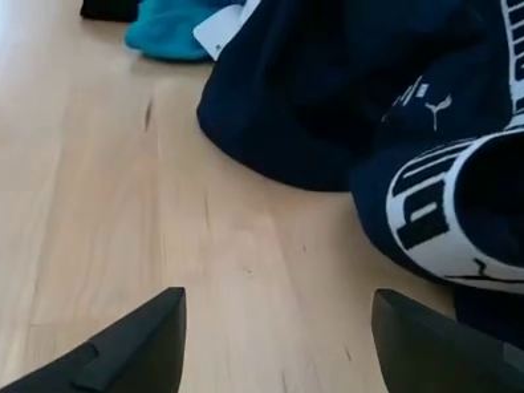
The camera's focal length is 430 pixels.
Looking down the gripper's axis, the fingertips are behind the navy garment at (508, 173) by 5.3 centimeters.
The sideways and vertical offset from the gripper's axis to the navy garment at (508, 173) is 8.3 centimeters right and 2.5 centimeters up.
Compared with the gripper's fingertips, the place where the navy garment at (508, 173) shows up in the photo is higher.
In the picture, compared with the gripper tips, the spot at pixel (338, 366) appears lower.
